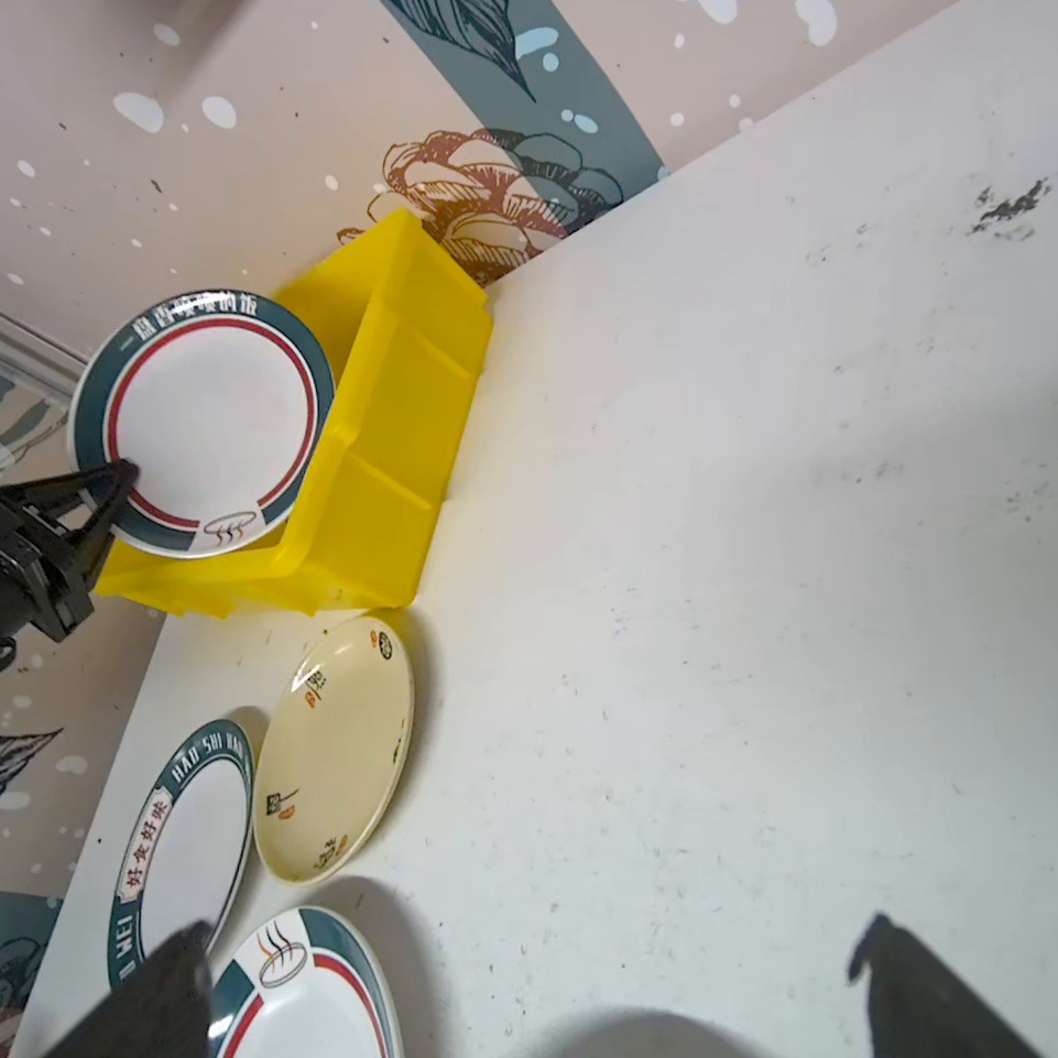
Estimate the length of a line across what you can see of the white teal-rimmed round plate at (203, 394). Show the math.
Actual size: about 17.5 cm
Edges: (147, 550), (243, 292)
Size in the image = sqrt((243 - 147)^2 + (550 - 292)^2) = 275 px
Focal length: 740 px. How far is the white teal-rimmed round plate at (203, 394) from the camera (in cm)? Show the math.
Depth = focal length * actual size / size in the image = 740 * 17.5 / 275 = 47.1 cm
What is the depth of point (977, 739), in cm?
23.7
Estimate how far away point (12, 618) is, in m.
0.424
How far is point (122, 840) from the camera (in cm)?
62.7
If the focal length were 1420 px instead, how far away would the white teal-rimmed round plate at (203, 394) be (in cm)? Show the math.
Depth = focal length * actual size / size in the image = 1420 * 17.5 / 275 = 90.4 cm
